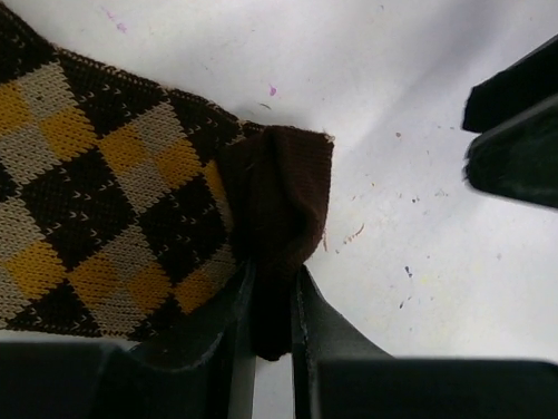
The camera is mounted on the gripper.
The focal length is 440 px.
<question>Is it the case that the spot at pixel (320,22) lies farther from the camera than the spot at pixel (165,137)?</question>
<answer>yes</answer>
<question>In this photo, does the spot at pixel (272,162) lie less than 7.2 inches from the point the shot was taken from?</question>
<answer>yes</answer>
<question>What distance separates the spot at pixel (272,162) from the spot at pixel (165,137)?</question>
<answer>1.3 inches</answer>
<question>camera to the spot at pixel (150,155) distance pls</question>
<answer>5.1 inches</answer>
<question>Compute the depth difference, the spot at pixel (532,253) minus the spot at pixel (233,211).</question>
<answer>4.6 inches</answer>
<question>Where along the depth axis is the spot at pixel (397,294), counting from the camera?</question>
<answer>7.7 inches</answer>
